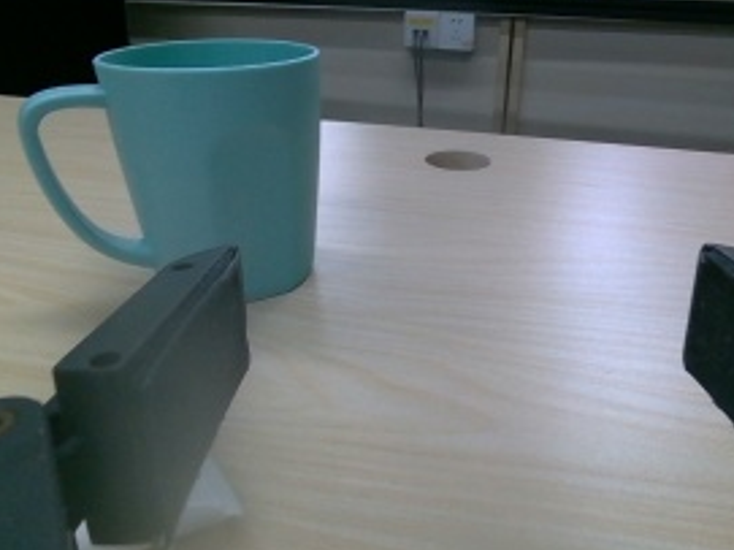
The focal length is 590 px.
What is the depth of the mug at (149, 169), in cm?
22.6
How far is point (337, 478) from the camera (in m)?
0.171
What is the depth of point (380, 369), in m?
0.217
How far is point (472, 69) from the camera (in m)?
1.436
